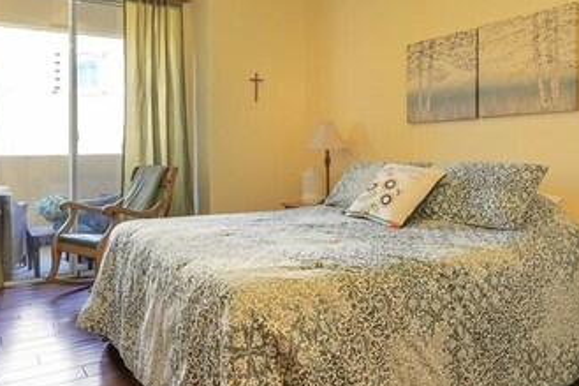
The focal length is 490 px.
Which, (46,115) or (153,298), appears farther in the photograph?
(46,115)

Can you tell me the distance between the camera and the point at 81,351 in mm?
2608

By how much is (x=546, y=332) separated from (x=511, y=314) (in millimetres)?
269

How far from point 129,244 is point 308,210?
113cm

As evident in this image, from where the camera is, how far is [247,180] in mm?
4264

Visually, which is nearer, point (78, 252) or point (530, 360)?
point (530, 360)

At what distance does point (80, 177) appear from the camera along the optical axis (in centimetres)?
407

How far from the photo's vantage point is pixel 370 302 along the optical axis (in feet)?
4.99

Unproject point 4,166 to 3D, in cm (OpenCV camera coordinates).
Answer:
(-223, -22, 385)

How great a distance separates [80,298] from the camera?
3.50 meters

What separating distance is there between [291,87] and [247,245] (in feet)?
8.96

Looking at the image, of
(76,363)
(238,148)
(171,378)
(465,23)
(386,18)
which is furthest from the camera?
(238,148)

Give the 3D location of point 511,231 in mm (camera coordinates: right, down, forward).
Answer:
(960, 162, 2171)

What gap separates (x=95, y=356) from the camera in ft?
8.36

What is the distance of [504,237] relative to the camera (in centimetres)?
209

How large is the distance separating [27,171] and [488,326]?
3.61 meters

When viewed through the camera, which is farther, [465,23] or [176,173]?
[176,173]

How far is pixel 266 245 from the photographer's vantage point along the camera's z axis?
1.96m

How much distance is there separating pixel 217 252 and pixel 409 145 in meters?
2.00

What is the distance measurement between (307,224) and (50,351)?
148 centimetres

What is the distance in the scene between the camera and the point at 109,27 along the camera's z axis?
4.09 meters

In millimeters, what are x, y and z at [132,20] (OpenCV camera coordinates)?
(-1295, -1431, 3990)

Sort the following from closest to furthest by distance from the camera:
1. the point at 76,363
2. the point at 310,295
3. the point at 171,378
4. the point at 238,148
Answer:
1. the point at 310,295
2. the point at 171,378
3. the point at 76,363
4. the point at 238,148
